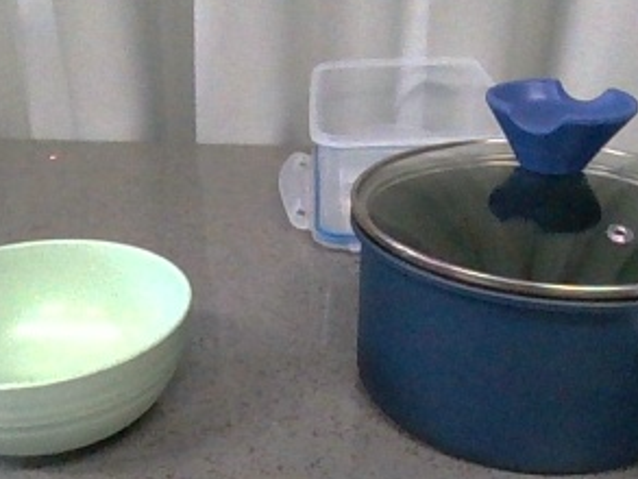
the dark navy pot at (551,325) depth from viewpoint = 31.3 centimeters
closer to viewer the spot at (329,301) vs the spot at (575,392) = the spot at (575,392)
the dark navy pot at (551,325) distance from the spot at (575,392) = 3.3 centimeters
the spot at (449,120) or the spot at (593,410) nearer camera = the spot at (593,410)
viewer distance to the spot at (231,229) = 59.5 centimeters
farther object (the spot at (482,275) | the spot at (240,133)) = the spot at (240,133)
